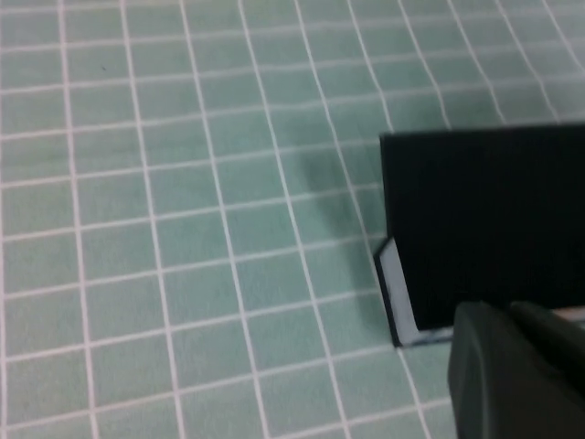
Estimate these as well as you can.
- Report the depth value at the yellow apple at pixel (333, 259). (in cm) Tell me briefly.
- I can't see the yellow apple here.
- Roughly how far is the surface at (88, 398) from the surface at (207, 55) in the actual scene (cm)? Tell me briefly.
- They're about 27.6cm apart.
- In this picture, how far from the camera is the surface at (101, 219) (cm)? Tell me briefly.
- It's roughly 38.2cm from the lens.
